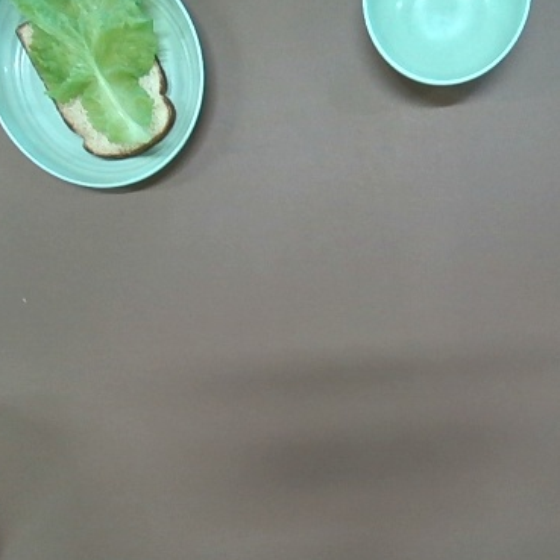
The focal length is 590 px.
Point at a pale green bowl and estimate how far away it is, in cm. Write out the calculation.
Location: (436, 38)
Edges: (372, 39), (516, 39)
Span in pixels = 516 − 372 = 144 px
Actual span ≈ 11.8 cm
Distance = focal length × actual span / span in pixels = 590 × 11.8 / 144 = 48.3 cm
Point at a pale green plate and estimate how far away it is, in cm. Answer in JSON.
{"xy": [29, 116], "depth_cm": 53.9}
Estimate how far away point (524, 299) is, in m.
0.573
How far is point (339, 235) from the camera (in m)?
0.566
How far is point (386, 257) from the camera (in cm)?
56.9
